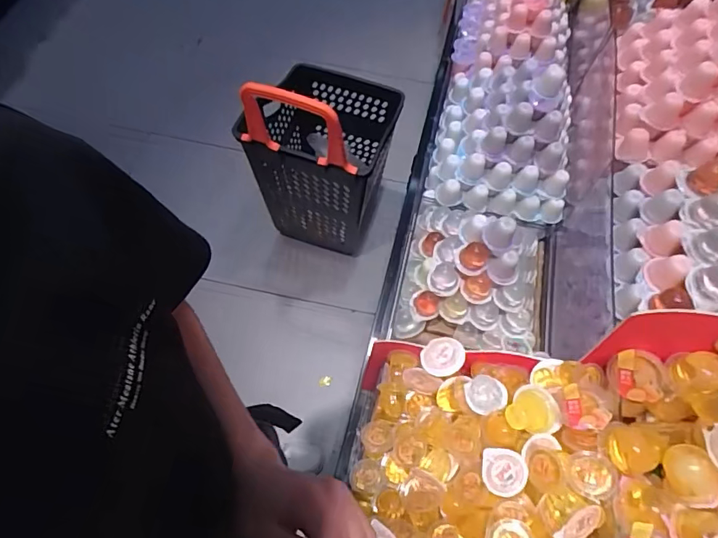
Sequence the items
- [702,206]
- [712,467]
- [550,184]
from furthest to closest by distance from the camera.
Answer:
[550,184], [702,206], [712,467]

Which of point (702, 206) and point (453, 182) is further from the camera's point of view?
point (453, 182)

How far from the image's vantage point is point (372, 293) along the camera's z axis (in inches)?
68.15

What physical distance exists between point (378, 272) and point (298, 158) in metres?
0.619

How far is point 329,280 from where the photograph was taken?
1.777 m

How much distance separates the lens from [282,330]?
1714 mm

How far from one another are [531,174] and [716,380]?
0.460m

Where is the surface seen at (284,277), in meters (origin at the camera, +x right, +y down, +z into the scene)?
(-0.283, 0.032, 1.805)

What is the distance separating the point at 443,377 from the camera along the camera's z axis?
2.018 ft

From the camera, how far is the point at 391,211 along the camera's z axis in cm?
180.3

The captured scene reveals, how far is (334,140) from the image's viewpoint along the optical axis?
1.135 metres

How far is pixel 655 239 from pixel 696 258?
53 millimetres

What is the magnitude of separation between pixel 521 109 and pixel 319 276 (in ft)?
3.764

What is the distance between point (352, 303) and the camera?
1.732 metres

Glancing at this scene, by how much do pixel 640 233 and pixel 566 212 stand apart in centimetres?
25.7

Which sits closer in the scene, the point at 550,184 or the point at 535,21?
the point at 550,184

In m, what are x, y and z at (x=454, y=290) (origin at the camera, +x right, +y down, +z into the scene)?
(0.143, 0.032, 0.712)

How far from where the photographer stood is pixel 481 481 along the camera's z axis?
0.519 m

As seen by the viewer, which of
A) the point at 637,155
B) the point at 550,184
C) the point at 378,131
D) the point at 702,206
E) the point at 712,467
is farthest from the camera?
the point at 378,131

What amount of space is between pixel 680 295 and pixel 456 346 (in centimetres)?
25.9

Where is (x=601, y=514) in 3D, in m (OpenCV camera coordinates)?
(0.246, 0.249, 0.482)

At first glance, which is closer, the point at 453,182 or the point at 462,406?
the point at 462,406

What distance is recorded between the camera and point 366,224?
182.3 cm
